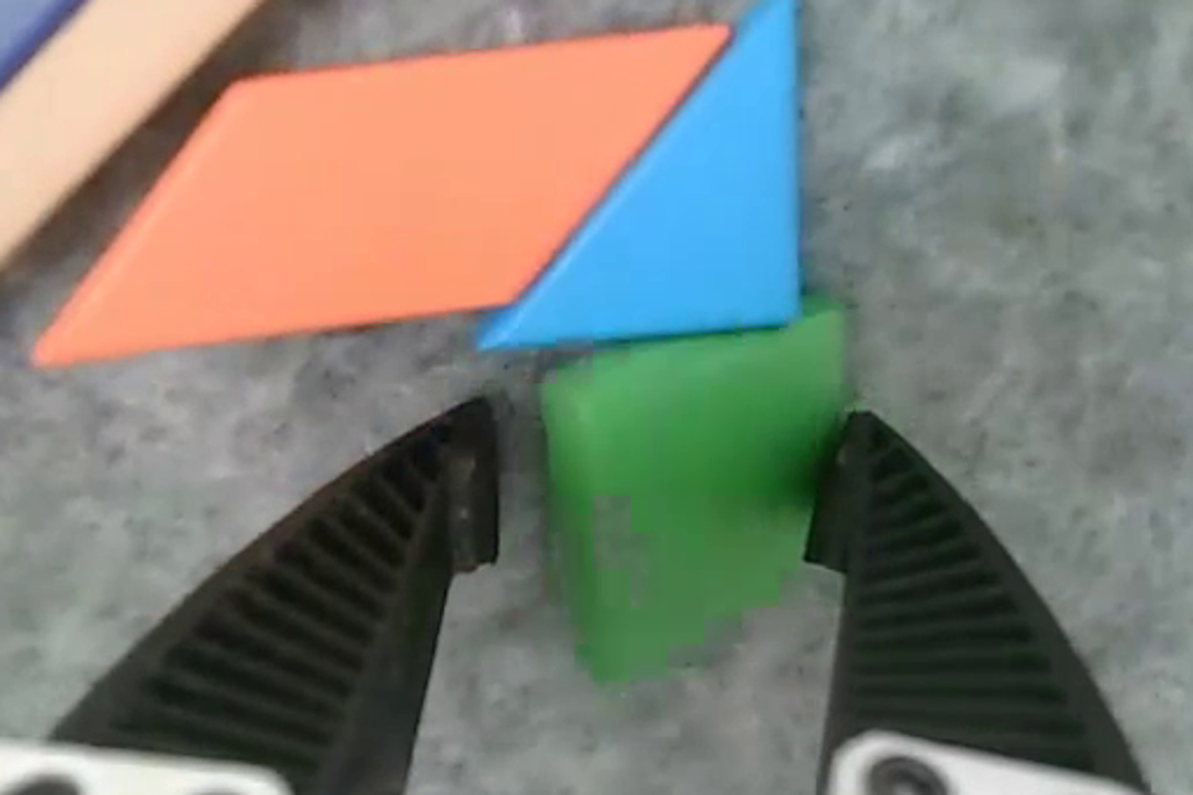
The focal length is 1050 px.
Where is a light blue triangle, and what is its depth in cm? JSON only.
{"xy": [694, 215], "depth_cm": 10.7}
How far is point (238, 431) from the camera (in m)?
0.12
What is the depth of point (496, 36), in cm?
10.6
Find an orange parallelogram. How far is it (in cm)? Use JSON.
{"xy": [382, 224], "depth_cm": 10.3}
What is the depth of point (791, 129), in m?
0.11
